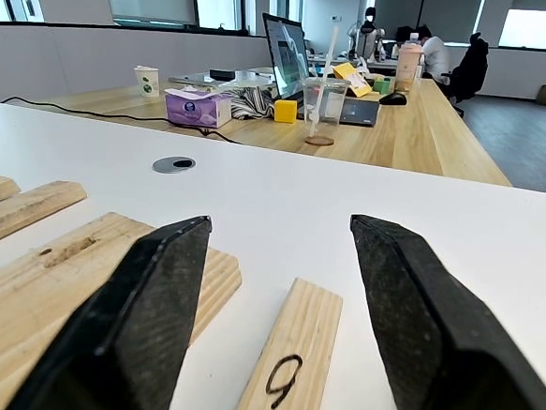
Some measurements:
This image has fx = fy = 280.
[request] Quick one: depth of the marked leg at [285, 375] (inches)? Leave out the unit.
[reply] 6
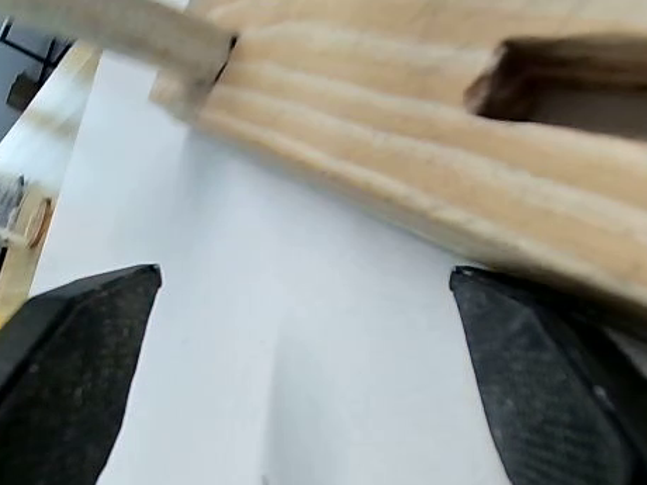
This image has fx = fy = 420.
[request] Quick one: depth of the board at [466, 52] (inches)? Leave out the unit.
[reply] 3
